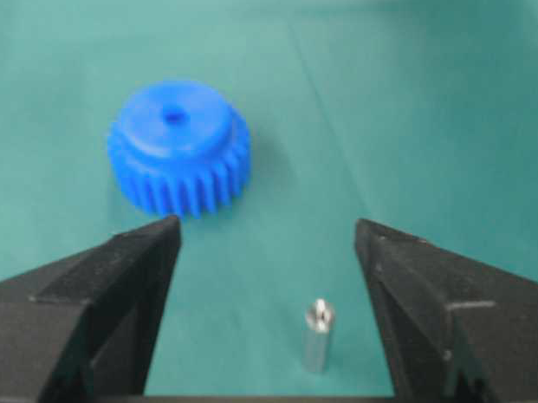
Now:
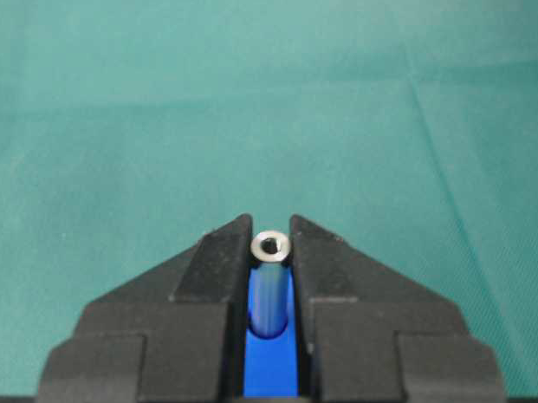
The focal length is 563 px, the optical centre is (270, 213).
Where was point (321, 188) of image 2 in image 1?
[223, 78]
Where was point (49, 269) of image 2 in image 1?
[37, 131]
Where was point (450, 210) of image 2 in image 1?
[309, 85]
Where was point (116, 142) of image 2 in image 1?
[80, 60]
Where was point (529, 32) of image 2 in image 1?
out of view
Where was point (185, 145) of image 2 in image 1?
[129, 59]
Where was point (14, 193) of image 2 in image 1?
[10, 92]
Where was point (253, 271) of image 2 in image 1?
moved
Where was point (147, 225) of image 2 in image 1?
[103, 104]
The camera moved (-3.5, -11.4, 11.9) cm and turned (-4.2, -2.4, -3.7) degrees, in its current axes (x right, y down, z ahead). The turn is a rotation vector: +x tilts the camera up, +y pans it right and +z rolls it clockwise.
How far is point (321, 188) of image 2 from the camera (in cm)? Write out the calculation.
Match in image 1: (223, 78)
Lens distortion: small
Corrected for the turn = (223, 78) rotated by (4.2, 2.4, 3.7) degrees = (256, 32)
Shift in y = 32 − 188 = -156 px
Pixels from centre = 32 − 213 = -181 px
Depth = (focal length × move down − pixels from centre × move ahead) ÷ shift = (563 × (-11.4) − (-181) × 11.9) ÷ (-156) = (-6418.2 − (-2153.9)) ÷ (-156) = -4264.3 ÷ (-156) = 27.3 cm
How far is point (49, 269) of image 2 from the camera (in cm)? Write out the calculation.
Match in image 1: (37, 131)
Lens distortion: small
Corrected for the turn = (37, 131) rotated by (4.2, 2.4, 3.7) degrees = (68, 76)
Shift in y = 76 − 269 = -193 px
Pixels from centre = 76 − 213 = -137 px
Depth = (focal length × move down − pixels from centre × move ahead) ÷ shift = (563 × (-11.4) − (-137) × 11.9) ÷ (-193) = (-6418.2 − (-1630.3)) ÷ (-193) = -4787.9 ÷ (-193) = 24.8 cm
